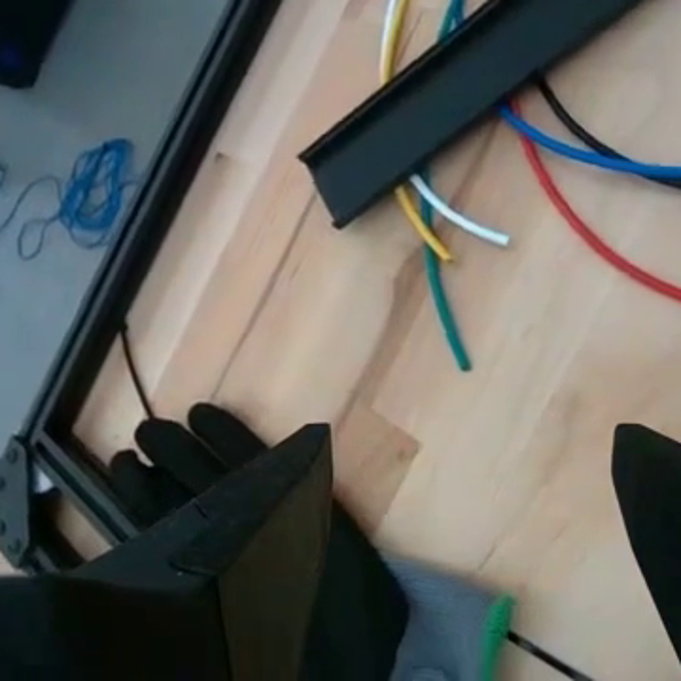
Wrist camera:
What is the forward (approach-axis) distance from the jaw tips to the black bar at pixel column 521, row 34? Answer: 9.3 inches.
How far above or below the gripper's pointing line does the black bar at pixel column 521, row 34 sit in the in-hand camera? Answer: 3.8 inches up.
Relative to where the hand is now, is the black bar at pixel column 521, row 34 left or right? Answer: Right.
